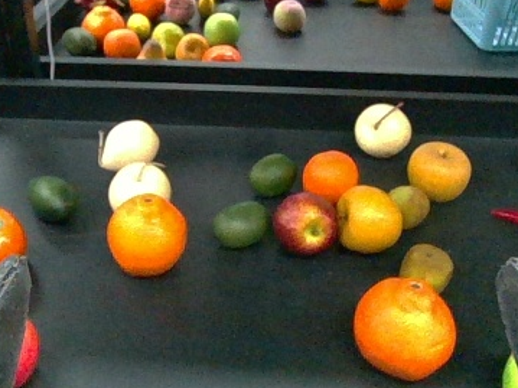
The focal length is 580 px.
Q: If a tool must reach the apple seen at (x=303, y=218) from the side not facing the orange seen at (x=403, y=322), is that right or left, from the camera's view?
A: left
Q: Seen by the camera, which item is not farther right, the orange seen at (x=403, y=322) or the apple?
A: the apple
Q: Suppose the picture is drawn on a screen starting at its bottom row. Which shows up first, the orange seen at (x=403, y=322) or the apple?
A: the orange
